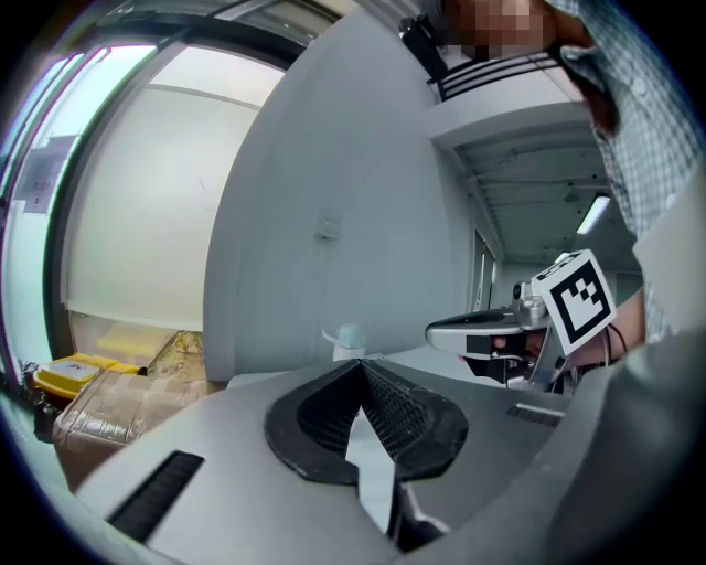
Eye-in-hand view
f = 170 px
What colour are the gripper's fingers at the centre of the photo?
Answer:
The gripper's fingers are black.
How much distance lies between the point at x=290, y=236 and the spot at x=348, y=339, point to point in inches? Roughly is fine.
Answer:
The distance is about 15 inches.
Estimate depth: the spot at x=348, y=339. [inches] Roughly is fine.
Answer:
Close to 16 inches.
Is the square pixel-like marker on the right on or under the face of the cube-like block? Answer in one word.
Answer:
On
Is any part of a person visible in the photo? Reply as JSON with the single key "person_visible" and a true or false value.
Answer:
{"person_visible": true}
